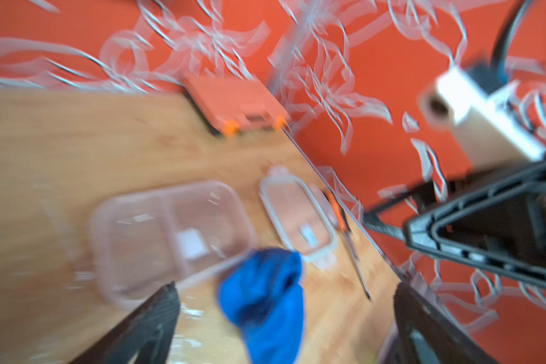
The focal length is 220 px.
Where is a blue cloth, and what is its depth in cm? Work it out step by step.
Pixel: (261, 292)
Edges: (223, 312), (303, 308)
Size in pixels = √((303 − 223)² + (312 − 308)²) = 80 px
True size ≈ 12.2 cm
Distance from the camera = focal length × true size ÷ size in pixels = 220 × 12.2 ÷ 80 = 33.5 cm
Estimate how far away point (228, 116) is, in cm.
54.7
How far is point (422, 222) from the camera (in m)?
0.139
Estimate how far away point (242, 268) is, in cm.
36.2
